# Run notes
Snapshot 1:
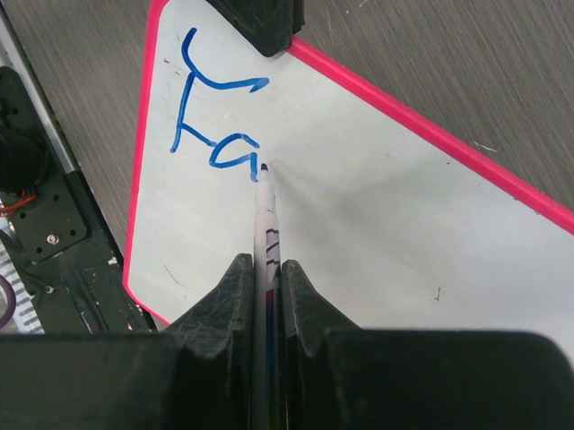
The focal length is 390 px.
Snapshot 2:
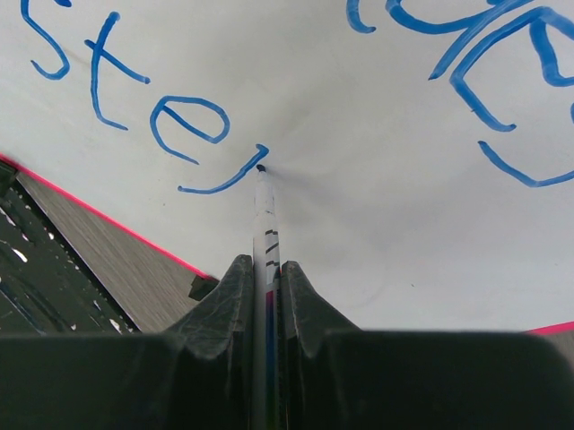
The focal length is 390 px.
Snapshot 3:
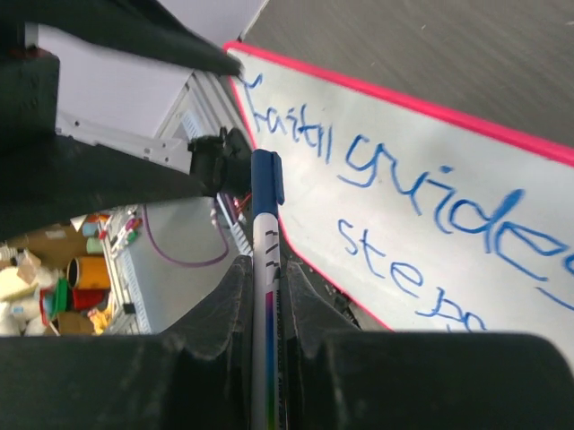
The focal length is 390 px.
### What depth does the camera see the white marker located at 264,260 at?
5.3 inches

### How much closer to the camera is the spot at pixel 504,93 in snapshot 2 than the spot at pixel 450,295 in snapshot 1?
2.6 inches

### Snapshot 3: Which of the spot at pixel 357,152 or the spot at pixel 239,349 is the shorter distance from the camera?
The spot at pixel 239,349

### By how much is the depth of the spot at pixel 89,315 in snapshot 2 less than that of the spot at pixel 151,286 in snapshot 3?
21.5 inches

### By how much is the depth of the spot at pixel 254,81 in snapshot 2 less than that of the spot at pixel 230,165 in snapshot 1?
2.1 inches

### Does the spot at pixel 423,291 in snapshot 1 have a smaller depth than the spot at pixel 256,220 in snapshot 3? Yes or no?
No

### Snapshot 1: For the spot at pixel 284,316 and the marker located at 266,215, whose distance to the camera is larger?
The marker located at 266,215

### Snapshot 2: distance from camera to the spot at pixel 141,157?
8.1 inches

